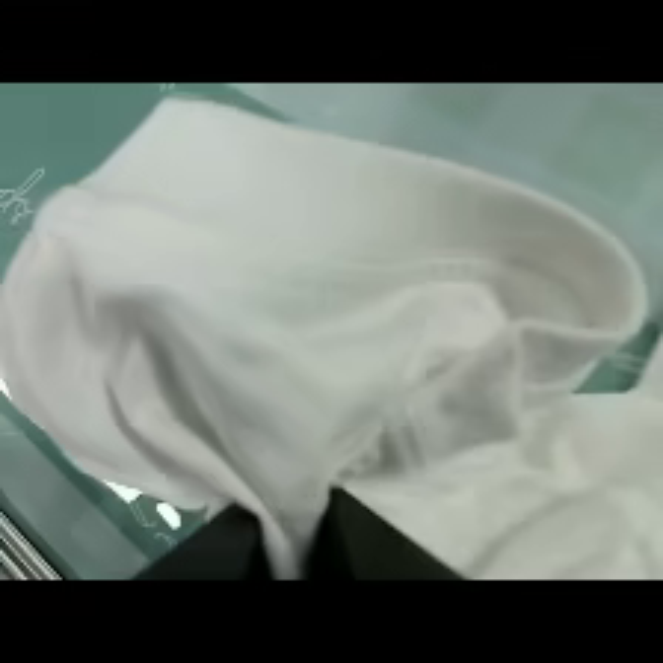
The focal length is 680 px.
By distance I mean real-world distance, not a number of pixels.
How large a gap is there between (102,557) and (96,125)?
28.6 cm

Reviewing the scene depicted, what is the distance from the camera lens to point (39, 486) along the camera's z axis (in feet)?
1.536

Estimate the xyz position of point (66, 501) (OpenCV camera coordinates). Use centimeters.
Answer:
(-14.9, 9.0, 45.8)

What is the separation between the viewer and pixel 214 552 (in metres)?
0.143

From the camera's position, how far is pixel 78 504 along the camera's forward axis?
0.453 meters

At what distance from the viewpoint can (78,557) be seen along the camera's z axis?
453mm

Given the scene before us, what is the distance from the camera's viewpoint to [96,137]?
452mm

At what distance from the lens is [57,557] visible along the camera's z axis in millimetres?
459

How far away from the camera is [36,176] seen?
47.5 cm

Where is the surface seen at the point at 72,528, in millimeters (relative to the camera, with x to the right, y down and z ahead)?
(-144, 107, 455)

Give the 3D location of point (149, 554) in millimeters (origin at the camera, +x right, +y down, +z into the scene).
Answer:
(-87, 117, 426)

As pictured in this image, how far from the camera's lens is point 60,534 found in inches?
18.10

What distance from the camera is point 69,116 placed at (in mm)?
464
